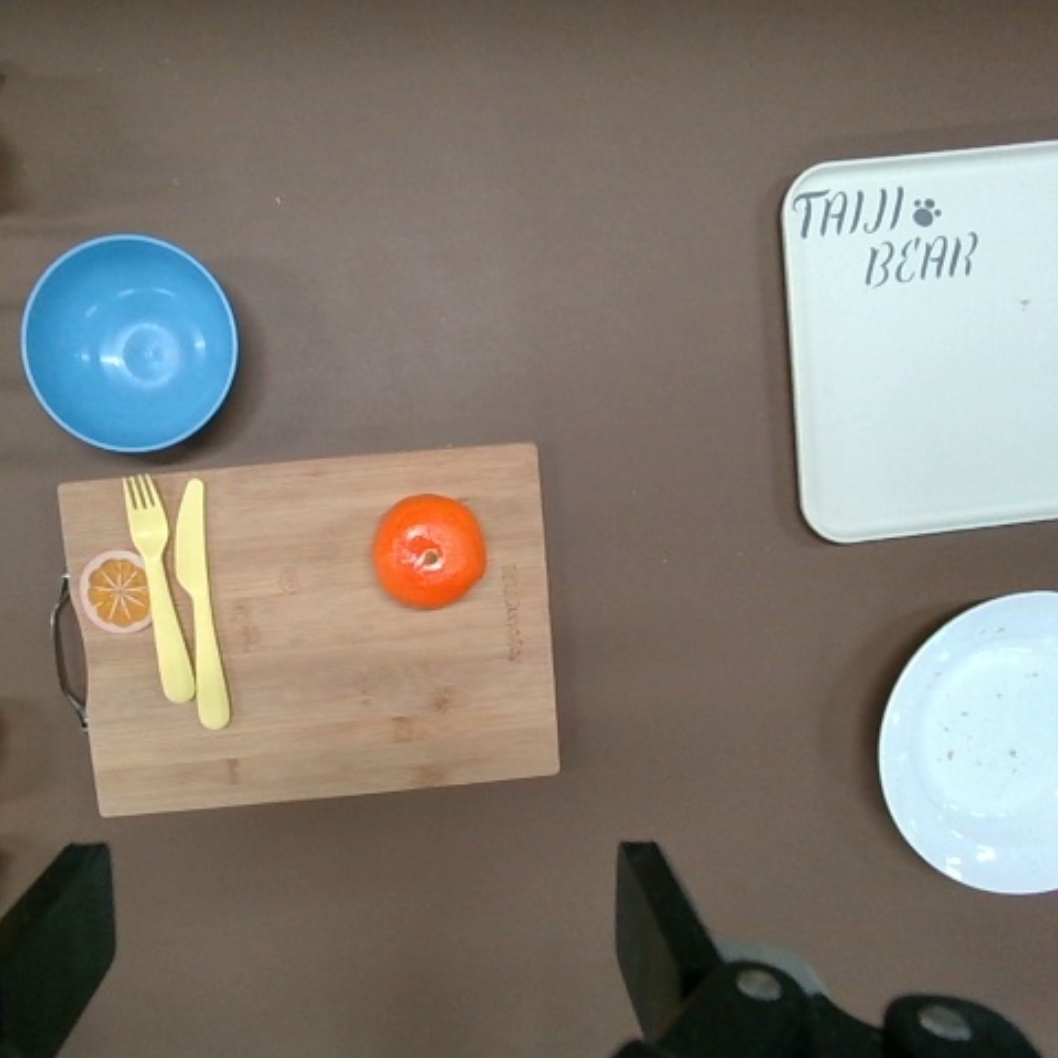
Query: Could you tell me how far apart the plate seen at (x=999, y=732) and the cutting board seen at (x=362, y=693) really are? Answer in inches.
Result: About 18.7 inches, straight-line.
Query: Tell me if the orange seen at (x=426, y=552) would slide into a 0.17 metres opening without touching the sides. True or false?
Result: true
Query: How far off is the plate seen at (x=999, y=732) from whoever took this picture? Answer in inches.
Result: Maybe 24.8 inches.
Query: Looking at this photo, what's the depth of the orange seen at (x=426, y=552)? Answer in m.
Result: Maybe 0.537 metres.
